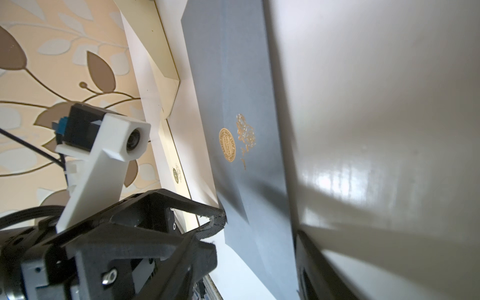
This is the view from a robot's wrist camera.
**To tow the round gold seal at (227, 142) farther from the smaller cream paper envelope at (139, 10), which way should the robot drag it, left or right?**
right

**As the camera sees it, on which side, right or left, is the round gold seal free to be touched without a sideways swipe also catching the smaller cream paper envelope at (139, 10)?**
right

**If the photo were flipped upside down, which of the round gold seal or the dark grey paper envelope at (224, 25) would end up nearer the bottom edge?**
the dark grey paper envelope

